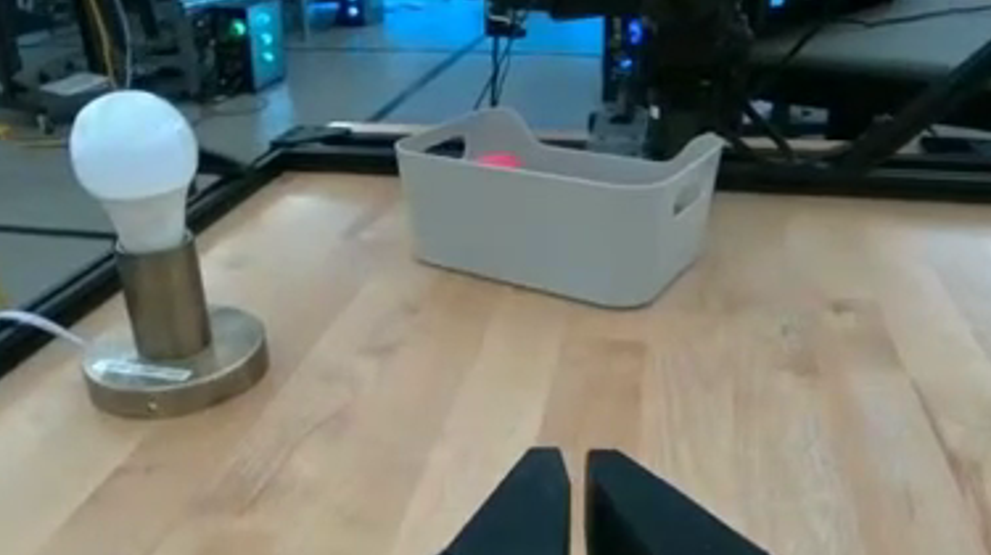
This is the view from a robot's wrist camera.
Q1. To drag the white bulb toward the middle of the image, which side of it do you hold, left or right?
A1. Right

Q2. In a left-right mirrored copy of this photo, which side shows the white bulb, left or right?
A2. Right

